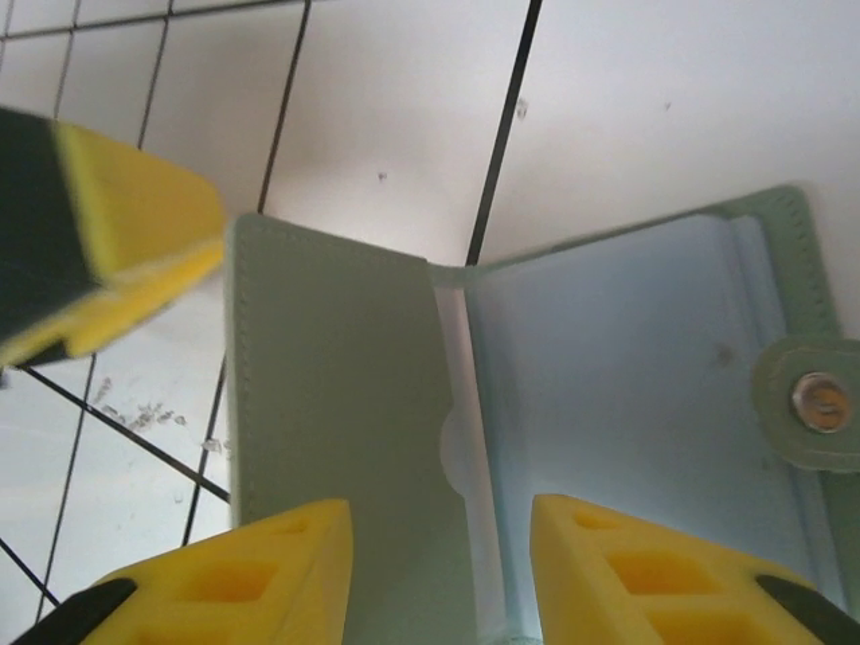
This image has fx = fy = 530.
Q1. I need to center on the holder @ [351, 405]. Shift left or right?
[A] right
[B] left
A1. [B] left

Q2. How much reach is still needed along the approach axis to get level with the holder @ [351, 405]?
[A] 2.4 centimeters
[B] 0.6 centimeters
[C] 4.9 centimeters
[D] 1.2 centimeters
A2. [A] 2.4 centimeters

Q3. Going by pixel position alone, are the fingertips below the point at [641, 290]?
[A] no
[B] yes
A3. [B] yes

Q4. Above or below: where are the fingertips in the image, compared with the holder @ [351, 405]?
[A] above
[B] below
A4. [B] below

